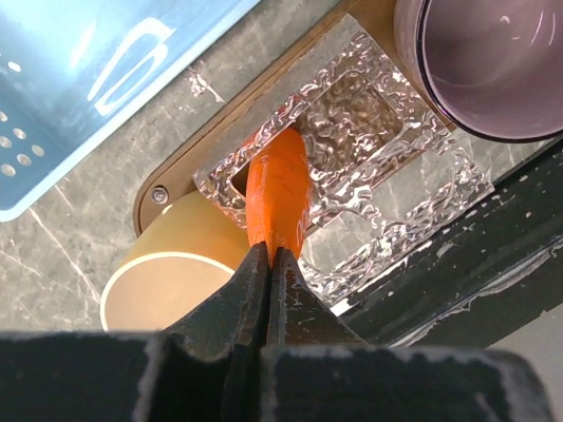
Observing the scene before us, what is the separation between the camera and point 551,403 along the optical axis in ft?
1.337

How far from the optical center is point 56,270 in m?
0.370

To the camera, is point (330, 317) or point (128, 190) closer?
point (330, 317)

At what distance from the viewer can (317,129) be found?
0.198m

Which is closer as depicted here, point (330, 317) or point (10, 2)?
point (330, 317)

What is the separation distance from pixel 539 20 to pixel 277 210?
0.185 meters

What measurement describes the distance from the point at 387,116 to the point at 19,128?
0.237m

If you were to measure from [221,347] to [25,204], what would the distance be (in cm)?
22.0

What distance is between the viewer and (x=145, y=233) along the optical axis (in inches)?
9.36

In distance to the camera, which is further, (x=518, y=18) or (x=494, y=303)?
(x=494, y=303)

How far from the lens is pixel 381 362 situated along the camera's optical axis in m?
0.033

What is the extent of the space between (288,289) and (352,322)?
290 mm

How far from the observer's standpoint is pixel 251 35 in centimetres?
28.1

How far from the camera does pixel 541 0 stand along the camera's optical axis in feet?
0.752

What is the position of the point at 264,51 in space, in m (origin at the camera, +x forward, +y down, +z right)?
(0.285, -0.100, -0.010)

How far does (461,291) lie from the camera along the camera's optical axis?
357 millimetres

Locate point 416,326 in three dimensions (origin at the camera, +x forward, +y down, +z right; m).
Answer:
(0.374, 0.095, 0.112)

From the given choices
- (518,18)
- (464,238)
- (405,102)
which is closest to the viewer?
(405,102)

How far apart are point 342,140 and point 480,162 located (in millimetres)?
156

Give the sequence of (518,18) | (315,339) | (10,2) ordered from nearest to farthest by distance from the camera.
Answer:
(315,339), (518,18), (10,2)

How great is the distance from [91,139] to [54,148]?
96 millimetres

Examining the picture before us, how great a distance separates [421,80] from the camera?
0.585ft

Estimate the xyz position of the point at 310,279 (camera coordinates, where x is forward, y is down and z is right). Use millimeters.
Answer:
(230, 34, 15)
